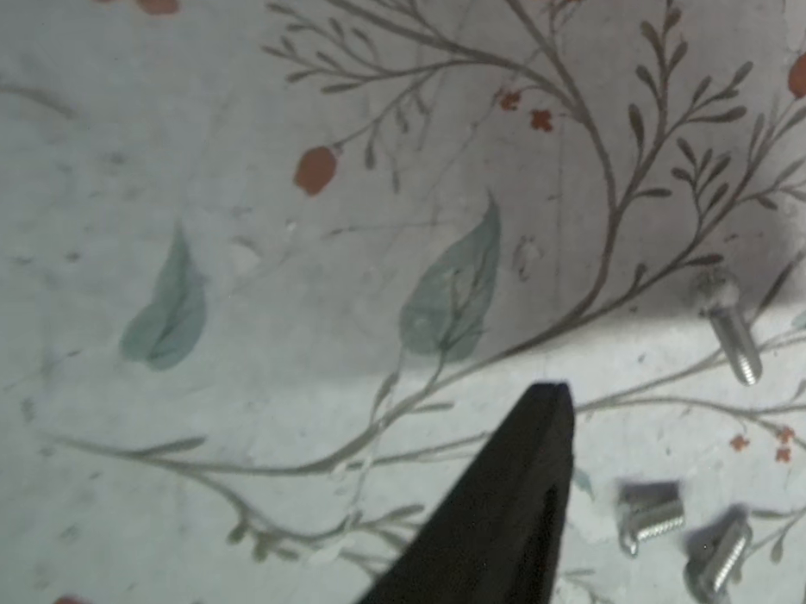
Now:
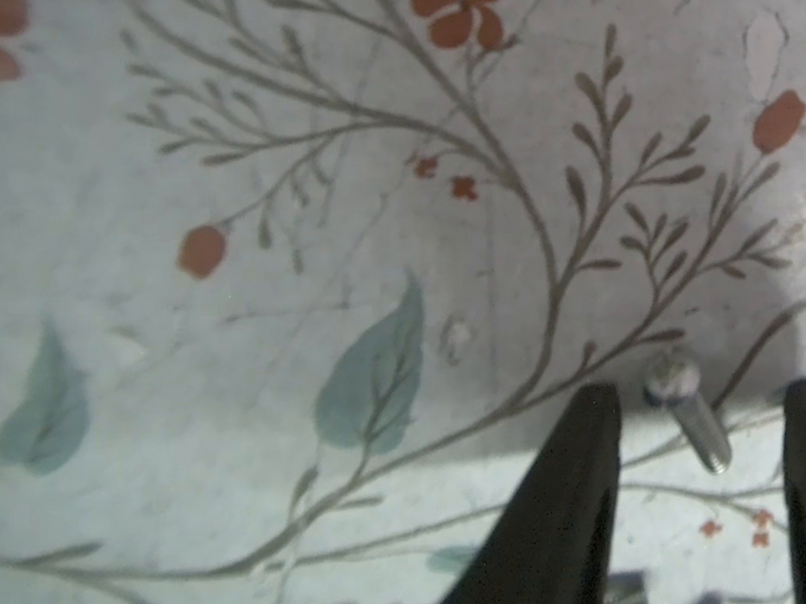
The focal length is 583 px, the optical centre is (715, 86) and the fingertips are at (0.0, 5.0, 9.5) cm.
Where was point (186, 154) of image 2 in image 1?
[309, 83]
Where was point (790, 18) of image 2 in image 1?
out of view
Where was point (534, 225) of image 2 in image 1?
[599, 155]
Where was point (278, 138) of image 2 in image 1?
[388, 71]
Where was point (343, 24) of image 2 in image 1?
out of view
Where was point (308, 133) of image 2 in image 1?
[413, 68]
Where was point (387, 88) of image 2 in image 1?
[482, 30]
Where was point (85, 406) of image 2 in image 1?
[203, 308]
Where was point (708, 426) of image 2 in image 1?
[743, 344]
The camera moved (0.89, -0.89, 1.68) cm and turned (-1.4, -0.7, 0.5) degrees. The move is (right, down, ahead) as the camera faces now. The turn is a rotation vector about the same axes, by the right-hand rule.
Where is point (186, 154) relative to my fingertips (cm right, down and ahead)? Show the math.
Match in image 1: (309, 83)
Lens distortion: small
With the camera's turn undone = (309, 83) rotated by (1.4, 0.7, -0.5) degrees = (319, 72)
Shift in x = 319 - 186 = 133 px
Pixels from centre = 319 - 715 = -396 px
Depth = (focal length * move right - pixels from centre * move ahead) / shift = (583 * 0.89 - (-396) * 1.68) / 133 = (518.87 - (-665.28)) / 133 = 1184.15 / 133 = 8.9 cm
Right of the camera = (x - centre x) * depth / focal length = (186 - 715) * 8.9 / 583 = -8.1 cm
Down from the camera = (y - centre y) * depth / focal length = (154 - 86) * 8.9 / 583 = 1.0 cm
From the fingertips = (right, down, depth) - fingertips = (-8.1, 1.0, 8.9) - (0.0, 5.0, 9.5) = (-8.1, -4.0, -0.6) cm
Would closing now pinch that exact spot? no
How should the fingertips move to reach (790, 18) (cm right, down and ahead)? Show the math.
Match in image 1: out of view, so can't triangulate
Depth by eye ~ 8.4 cm
Right of the camera = (x - centre x) * depth / focal length = (790 - 715) * 8.4 / 583 = 1.1 cm
Down from the camera = (y - centre y) * depth / focal length = (18 - 86) * 8.4 / 583 = -1.0 cm
From the fingertips = (right, down, depth) - fingertips = (1.1, -1.0, 8.4) - (0.0, 5.0, 9.5) = (1.1, -6.0, -1.1) cm
Would closing now pinch that exact spot? no
